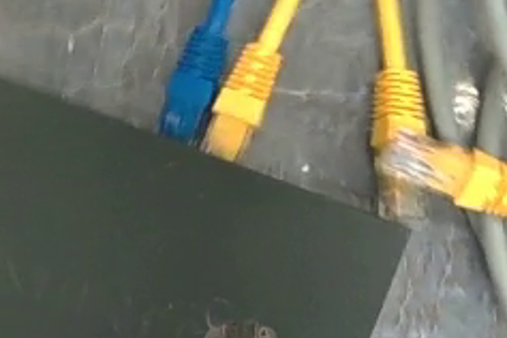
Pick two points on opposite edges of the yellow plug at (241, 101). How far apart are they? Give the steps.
True size ≈ 3.4 cm
Edge pixels: (221, 157), (262, 47)
Size in the image = √((262 - 221)² + (157 - 47)²) = 117 px
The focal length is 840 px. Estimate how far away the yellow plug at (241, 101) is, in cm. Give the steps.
Distance from the camera = focal length · true size / size in the image = 840 · 3.4 / 117 = 24.4 cm
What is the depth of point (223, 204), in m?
0.228
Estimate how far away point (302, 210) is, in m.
0.226
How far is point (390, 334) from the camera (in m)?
0.247
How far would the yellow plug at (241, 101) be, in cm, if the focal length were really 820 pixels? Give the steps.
Distance from the camera = focal length · true size / size in the image = 820 · 3.4 / 117 = 23.8 cm
